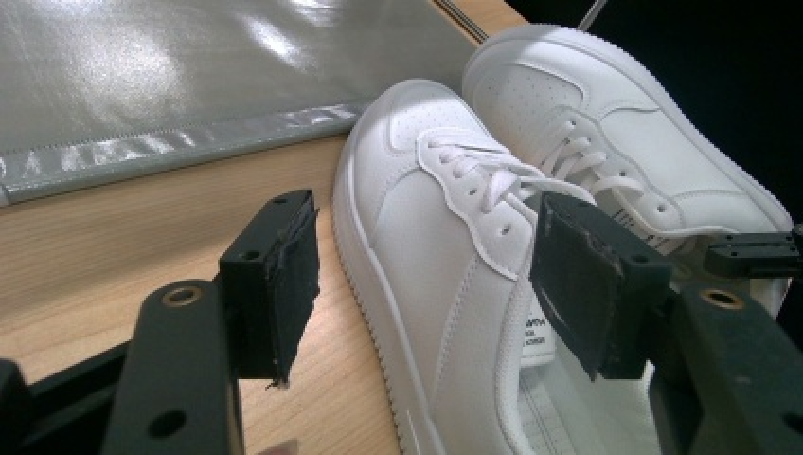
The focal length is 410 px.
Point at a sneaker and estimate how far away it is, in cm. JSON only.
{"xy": [565, 97], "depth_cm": 28.6}
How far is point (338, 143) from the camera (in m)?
0.291
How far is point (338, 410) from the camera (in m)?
0.185
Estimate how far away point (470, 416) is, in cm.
13.9
